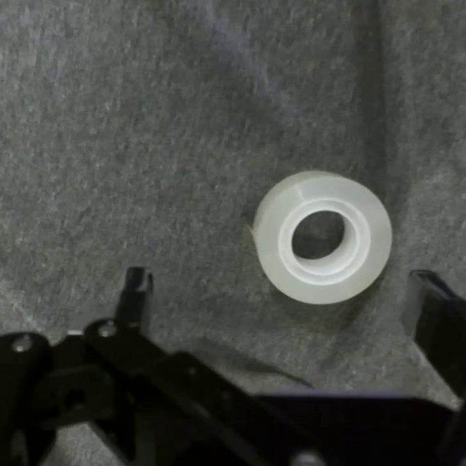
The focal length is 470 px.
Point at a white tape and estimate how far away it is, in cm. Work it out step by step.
Pixel: (324, 283)
Edges: (255, 216), (387, 260)
Apparent span = sqrt((387 - 255)^2 + (260 - 216)^2) = 139 px
True span: about 5.8 cm
Distance = focal length * true span / apparent span = 470 * 5.8 / 139 = 19.6 cm
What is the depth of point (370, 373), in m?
0.226
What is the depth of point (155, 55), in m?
0.195
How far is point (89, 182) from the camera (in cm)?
20.9
